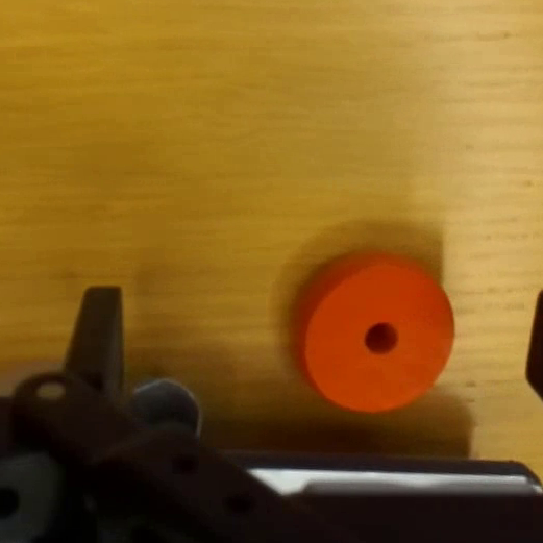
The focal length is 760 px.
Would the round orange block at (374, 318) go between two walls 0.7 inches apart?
No.
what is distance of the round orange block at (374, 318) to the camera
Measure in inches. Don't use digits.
Seven inches.
